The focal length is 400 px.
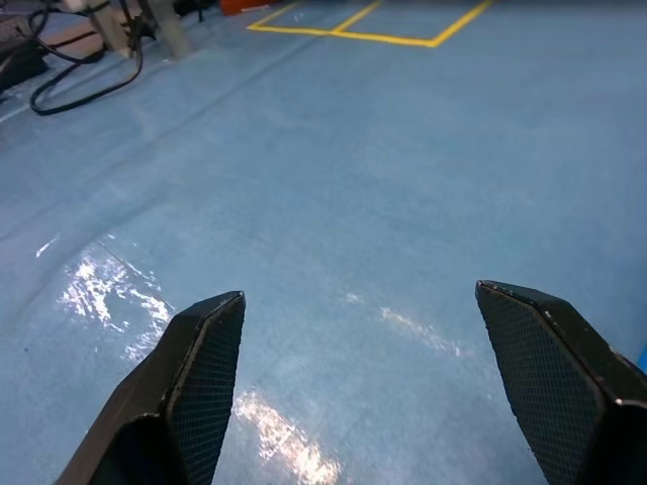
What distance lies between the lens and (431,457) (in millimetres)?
147

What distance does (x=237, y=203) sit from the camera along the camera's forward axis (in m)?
0.282

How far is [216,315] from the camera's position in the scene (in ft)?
0.270

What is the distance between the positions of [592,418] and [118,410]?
2.89 inches

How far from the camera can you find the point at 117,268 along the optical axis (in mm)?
264

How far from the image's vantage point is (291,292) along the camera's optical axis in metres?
0.217

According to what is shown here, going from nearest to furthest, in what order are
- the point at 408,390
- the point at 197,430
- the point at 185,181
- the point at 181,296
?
the point at 197,430 → the point at 408,390 → the point at 181,296 → the point at 185,181

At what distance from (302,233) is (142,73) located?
0.398 metres

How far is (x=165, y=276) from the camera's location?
0.819 feet

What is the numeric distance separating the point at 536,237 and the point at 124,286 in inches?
9.51

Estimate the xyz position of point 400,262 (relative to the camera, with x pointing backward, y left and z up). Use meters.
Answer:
(-0.213, -0.042, -0.008)

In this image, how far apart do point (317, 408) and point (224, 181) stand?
194 millimetres

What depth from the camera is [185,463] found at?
0.064 metres

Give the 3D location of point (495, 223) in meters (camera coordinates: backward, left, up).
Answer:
(-0.216, -0.095, 0.013)

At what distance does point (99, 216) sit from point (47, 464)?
18.2 centimetres

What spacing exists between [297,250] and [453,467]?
5.41 inches

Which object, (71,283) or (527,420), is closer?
(527,420)

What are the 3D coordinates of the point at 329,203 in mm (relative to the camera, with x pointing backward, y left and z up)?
(-258, -5, 28)

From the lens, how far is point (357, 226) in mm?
238

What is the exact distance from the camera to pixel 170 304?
0.234 metres

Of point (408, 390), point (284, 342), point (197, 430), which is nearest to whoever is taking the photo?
point (197, 430)

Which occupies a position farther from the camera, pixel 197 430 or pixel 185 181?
pixel 185 181

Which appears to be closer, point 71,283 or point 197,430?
point 197,430
